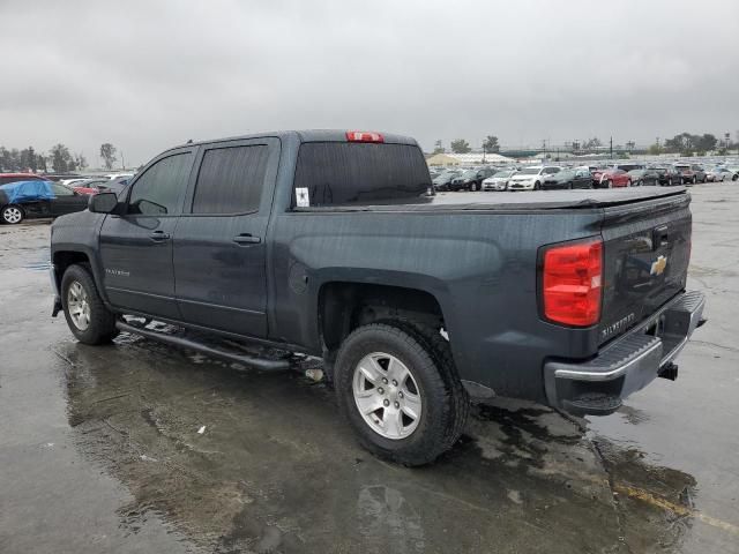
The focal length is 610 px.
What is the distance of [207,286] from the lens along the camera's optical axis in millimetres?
4367

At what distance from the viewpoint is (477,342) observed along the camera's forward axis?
9.82 ft

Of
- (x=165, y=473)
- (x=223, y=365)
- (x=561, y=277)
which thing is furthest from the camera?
(x=223, y=365)

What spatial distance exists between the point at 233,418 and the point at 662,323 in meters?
2.84

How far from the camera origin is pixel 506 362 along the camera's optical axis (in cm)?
292

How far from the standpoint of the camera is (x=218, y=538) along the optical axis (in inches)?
112

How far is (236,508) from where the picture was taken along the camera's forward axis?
309cm

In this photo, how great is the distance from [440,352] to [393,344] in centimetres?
26

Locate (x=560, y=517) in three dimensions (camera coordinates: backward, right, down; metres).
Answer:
(-2.96, 0.93, 1.17)

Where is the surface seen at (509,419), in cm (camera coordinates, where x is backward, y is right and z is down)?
(-413, 95, 97)

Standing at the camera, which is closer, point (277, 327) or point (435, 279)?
point (435, 279)

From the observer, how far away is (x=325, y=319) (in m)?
3.74

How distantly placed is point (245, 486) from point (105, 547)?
2.44ft

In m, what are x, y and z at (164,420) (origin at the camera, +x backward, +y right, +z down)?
(-4.17, -1.40, 0.98)

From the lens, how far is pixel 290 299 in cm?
380

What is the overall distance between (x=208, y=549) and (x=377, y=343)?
1322 mm

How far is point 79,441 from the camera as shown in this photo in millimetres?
3877

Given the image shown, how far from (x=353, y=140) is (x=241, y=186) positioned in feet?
2.87

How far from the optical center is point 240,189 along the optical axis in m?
4.23

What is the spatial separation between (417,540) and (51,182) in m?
23.3

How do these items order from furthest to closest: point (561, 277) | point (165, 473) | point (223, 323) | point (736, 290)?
point (736, 290) > point (223, 323) > point (165, 473) > point (561, 277)

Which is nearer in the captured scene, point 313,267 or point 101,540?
point 101,540

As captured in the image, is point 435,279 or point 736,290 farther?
point 736,290
